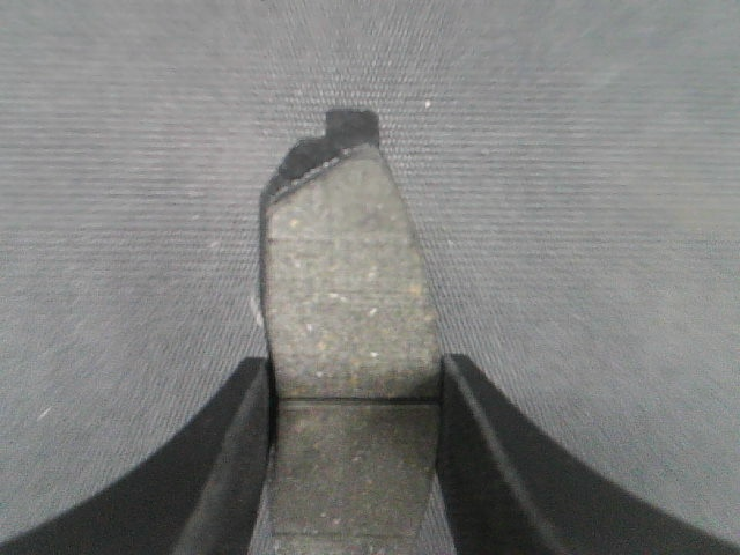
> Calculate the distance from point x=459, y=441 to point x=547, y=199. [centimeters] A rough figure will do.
My estimate is 11 cm.
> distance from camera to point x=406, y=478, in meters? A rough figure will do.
The depth is 0.12 m.
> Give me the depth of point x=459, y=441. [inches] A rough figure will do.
Somewhere near 4 in.
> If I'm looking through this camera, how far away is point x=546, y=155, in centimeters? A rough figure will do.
Around 19 cm.
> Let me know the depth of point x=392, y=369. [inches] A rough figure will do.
Somewhere near 5 in.
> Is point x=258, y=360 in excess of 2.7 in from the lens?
Yes.
